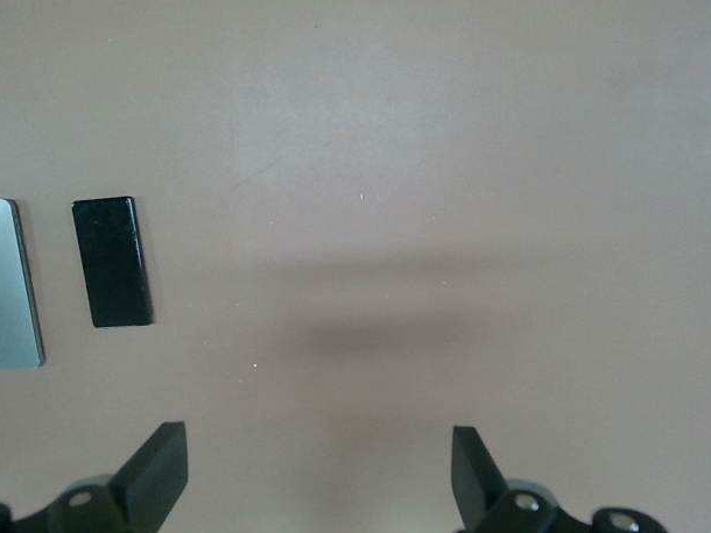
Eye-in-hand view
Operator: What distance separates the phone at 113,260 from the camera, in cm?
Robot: I'd estimate 54.1 centimetres.
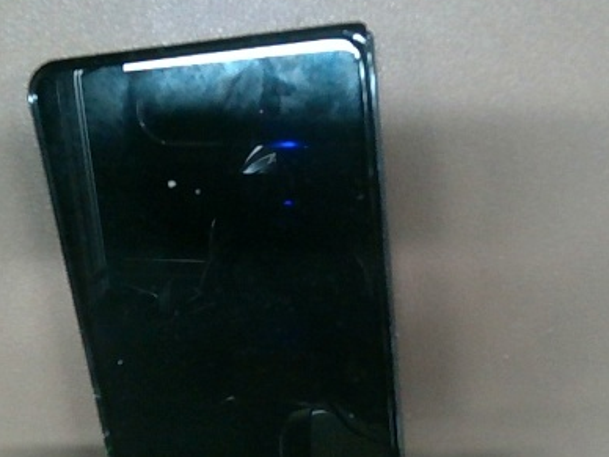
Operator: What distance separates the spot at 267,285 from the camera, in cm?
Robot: I'd estimate 13.2 centimetres.
